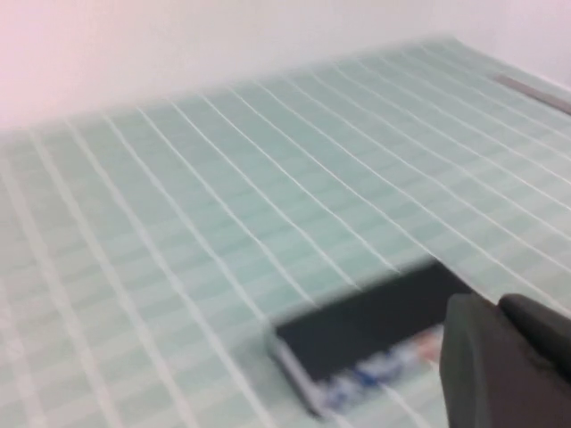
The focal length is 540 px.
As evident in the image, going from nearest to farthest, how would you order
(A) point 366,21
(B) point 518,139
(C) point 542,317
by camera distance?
(C) point 542,317 → (B) point 518,139 → (A) point 366,21

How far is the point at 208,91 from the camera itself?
729mm

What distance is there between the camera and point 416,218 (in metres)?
0.521

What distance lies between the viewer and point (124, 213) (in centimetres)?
53.4

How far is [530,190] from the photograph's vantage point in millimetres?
554

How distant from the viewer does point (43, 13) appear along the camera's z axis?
1.881ft

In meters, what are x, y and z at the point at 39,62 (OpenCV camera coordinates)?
(-0.268, -0.176, 0.601)

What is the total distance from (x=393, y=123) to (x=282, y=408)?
0.414 m

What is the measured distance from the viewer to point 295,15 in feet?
2.344

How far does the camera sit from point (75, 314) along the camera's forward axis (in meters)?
0.435

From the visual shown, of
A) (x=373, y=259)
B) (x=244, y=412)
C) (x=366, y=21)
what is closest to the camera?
(x=244, y=412)

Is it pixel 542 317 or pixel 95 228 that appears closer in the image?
pixel 542 317

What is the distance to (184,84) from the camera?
697 millimetres

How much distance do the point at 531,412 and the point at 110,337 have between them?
39.0 centimetres

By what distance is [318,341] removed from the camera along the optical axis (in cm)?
37.0

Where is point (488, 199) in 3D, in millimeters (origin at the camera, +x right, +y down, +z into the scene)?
(207, -23, 543)

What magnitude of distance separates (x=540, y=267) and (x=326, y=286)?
18.6cm

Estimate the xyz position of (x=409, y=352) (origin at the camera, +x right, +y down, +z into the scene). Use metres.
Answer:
(0.088, 0.091, 0.377)

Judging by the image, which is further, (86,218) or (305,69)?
(305,69)

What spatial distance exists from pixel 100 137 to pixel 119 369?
343 millimetres

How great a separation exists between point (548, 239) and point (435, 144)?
0.180 m

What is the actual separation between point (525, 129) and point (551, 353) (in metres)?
0.630
